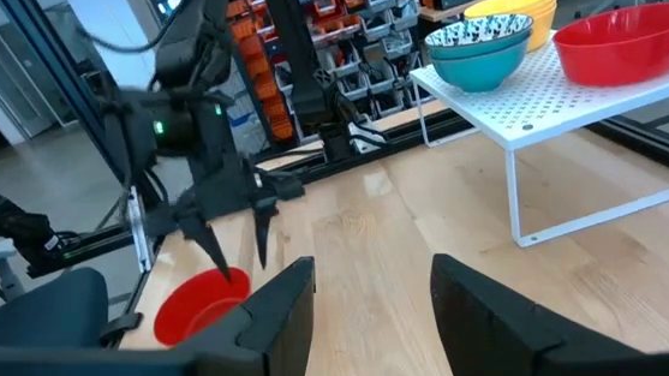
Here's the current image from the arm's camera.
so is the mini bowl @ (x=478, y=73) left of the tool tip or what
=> no
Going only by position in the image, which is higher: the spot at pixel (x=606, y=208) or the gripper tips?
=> the spot at pixel (x=606, y=208)
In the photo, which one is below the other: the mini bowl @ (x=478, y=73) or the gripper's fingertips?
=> the gripper's fingertips
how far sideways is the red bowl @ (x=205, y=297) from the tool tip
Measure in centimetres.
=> 17.4 centimetres left
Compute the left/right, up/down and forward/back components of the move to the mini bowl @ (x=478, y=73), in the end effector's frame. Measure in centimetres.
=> 15.4 centimetres right / 4.0 centimetres up / 36.6 centimetres forward
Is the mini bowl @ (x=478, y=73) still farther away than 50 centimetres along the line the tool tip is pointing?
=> no
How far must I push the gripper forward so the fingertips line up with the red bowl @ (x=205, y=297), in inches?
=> approximately 12.9 inches
